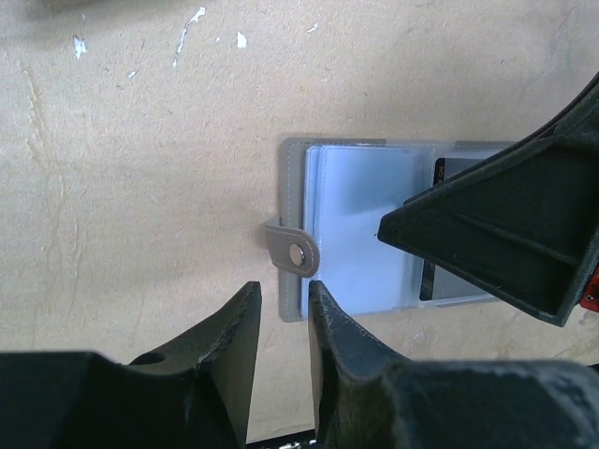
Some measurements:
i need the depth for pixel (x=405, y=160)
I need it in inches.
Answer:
Roughly 7.8 inches from the viewpoint.
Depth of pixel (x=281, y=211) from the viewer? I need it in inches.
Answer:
7.8 inches, roughly.
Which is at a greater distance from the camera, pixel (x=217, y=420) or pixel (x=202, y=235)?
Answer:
Pixel (x=202, y=235), it's more distant.
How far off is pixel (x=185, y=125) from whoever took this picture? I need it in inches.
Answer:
It's roughly 6.9 inches from the lens.
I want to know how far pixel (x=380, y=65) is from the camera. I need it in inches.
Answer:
I'd say 7.6 inches.
